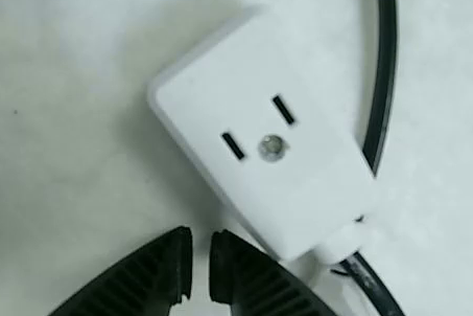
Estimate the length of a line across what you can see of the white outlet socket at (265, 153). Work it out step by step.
Physical span ~ 3.0 cm
Endpoints: (215, 190), (323, 112)
Span in the image = sqrt((323 - 215)**2 + (190 - 112)**2) = 133 px
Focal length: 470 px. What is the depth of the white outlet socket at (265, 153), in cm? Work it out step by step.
Depth = focal length * physical span / span in the image = 470 * 3.0 / 133 = 10.6 cm
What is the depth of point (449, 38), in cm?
11.7
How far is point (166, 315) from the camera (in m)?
0.119
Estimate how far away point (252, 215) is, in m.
0.112
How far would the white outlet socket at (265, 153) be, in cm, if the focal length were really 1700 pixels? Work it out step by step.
Depth = focal length * physical span / span in the image = 1700 * 3.0 / 133 = 38.3 cm
